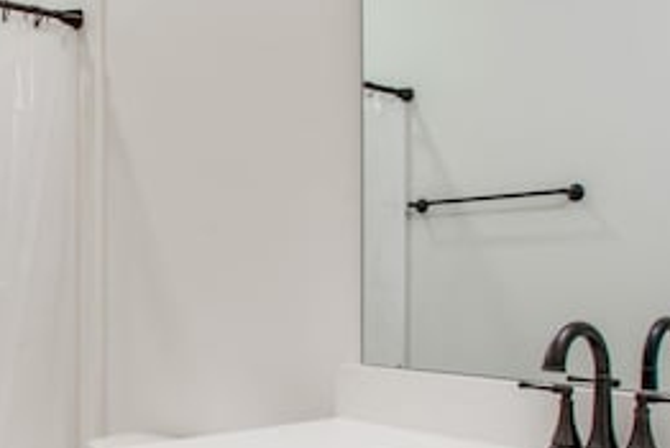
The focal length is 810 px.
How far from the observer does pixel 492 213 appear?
1.44m

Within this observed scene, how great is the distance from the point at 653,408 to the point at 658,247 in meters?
0.22

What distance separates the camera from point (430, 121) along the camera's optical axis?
1.53m

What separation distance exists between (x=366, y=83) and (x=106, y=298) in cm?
107

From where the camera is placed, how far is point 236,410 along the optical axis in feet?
5.90

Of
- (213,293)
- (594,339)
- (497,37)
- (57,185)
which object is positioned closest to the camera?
(594,339)

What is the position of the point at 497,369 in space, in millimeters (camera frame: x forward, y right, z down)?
(1367, 247, 236)

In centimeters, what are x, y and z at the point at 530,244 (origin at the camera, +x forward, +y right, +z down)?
(139, 30, 4)

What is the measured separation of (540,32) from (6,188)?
5.09 feet

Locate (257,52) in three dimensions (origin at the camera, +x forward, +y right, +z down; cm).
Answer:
(179, -18, -37)

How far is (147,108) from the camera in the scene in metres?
2.12

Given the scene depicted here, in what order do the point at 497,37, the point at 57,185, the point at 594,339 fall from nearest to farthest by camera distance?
the point at 594,339 → the point at 497,37 → the point at 57,185

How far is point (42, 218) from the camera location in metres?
2.26

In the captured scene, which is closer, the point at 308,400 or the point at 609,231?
the point at 609,231

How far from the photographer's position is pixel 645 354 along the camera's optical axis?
1.16 metres

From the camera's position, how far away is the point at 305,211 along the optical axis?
5.52 feet

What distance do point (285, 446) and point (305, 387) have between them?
40 cm

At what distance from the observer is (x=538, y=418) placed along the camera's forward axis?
1.29 meters

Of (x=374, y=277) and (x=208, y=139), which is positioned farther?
(x=208, y=139)

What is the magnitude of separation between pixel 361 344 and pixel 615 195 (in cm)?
50

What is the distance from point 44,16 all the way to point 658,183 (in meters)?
1.73

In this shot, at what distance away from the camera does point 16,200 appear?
2.26 metres
